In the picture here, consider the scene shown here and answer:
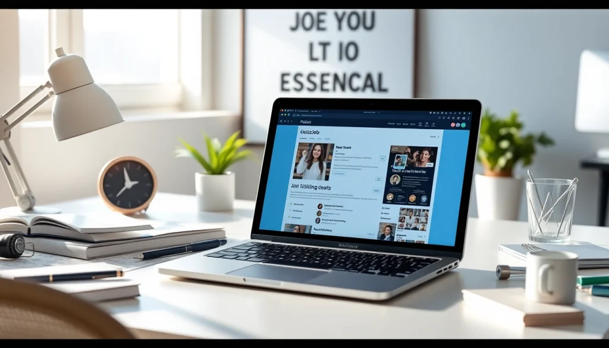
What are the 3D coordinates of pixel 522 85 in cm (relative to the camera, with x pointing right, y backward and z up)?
(108, -350, 44)

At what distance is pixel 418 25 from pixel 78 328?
127 inches

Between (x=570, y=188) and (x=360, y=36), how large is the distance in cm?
238

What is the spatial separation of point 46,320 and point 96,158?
6.69 ft

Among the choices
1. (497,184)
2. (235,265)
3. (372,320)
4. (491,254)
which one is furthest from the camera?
(497,184)

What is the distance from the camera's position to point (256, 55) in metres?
3.74

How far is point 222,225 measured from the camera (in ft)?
5.35

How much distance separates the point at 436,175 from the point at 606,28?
8.40 ft

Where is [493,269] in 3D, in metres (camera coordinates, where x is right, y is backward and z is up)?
(0.32, -1.21, -0.16)

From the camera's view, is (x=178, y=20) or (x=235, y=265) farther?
(x=178, y=20)

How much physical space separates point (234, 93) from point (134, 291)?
9.25 ft

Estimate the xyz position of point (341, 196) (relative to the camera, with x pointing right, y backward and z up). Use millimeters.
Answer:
(65, -1266, -40)

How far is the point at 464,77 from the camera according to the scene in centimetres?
358

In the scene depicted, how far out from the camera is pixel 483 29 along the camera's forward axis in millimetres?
3533

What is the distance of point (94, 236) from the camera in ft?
4.17

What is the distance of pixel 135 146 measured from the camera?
2.83 meters

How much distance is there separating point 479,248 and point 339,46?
241 cm

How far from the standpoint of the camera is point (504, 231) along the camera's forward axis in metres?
1.60

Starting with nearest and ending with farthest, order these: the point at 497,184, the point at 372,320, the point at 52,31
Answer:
the point at 372,320, the point at 52,31, the point at 497,184

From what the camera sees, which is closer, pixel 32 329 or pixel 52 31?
pixel 32 329

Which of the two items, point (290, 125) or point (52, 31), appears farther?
point (52, 31)

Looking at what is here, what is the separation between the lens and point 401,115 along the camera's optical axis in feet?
4.17

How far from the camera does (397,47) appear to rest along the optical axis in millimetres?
3594
